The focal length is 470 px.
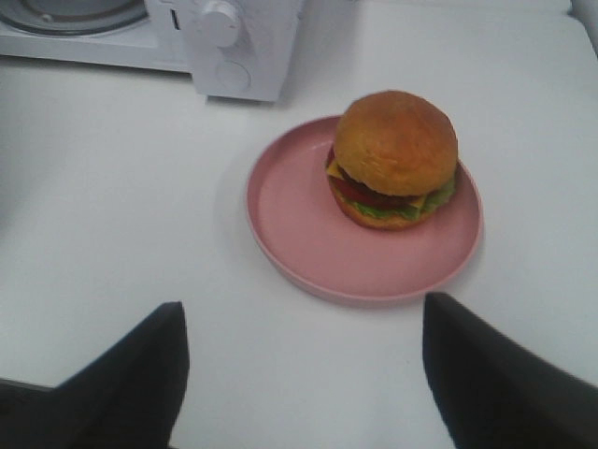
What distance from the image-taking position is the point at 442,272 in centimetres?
38.4

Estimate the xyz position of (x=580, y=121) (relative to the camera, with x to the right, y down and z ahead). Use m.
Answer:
(0.308, -0.094, 0.516)

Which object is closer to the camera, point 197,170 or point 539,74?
point 197,170

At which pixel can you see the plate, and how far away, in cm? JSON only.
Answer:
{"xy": [308, 235], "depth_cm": 42.3}

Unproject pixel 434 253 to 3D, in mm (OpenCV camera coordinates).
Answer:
(118, 40, 408)

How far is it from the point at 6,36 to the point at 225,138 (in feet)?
0.922

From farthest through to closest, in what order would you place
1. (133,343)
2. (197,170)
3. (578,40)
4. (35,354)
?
(578,40) → (197,170) → (35,354) → (133,343)

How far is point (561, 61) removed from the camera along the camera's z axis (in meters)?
0.579

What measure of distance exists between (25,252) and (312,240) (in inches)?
10.01

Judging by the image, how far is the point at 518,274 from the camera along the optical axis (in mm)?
404

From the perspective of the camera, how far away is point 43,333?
0.372m

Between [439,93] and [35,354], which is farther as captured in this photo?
[439,93]

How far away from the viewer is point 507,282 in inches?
15.70

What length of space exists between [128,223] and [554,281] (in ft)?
1.246

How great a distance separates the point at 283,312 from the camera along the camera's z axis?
1.253ft

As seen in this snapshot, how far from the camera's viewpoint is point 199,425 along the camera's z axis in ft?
1.088

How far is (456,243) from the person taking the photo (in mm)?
402

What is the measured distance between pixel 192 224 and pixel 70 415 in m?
0.371
